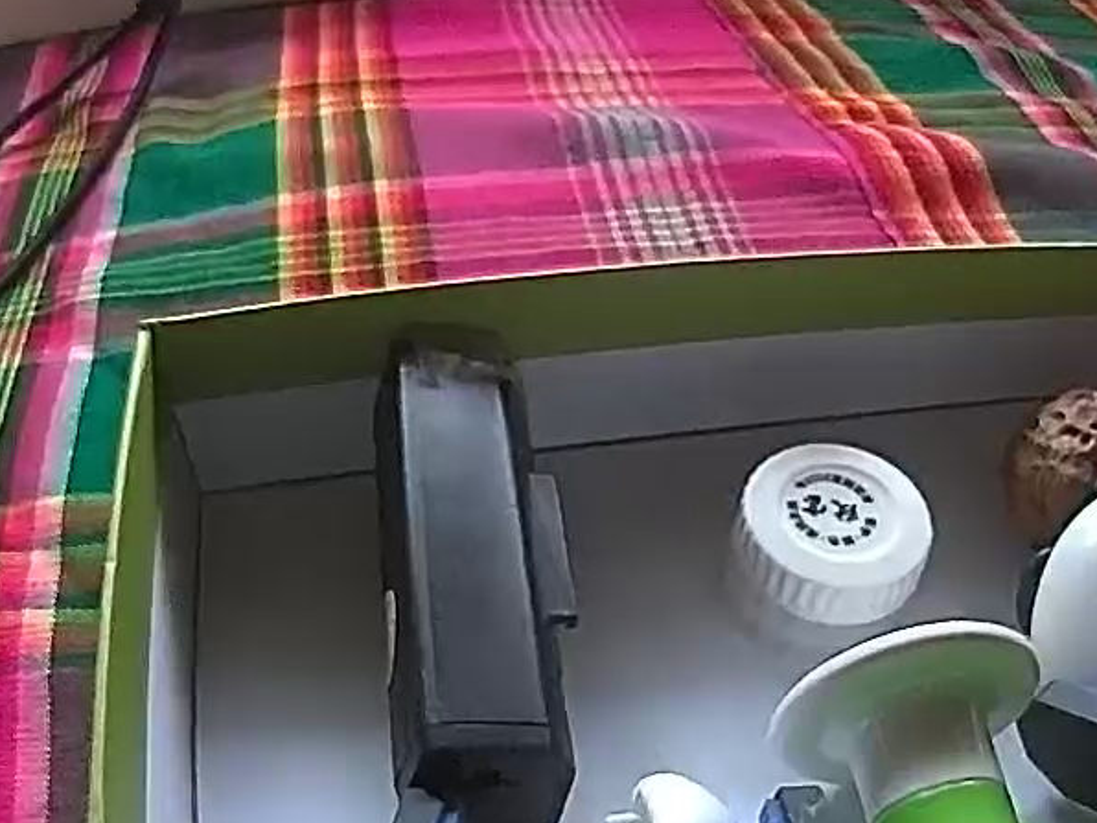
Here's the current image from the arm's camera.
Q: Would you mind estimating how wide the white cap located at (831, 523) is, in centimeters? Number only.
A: 2.7
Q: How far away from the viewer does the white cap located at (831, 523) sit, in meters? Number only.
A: 0.149
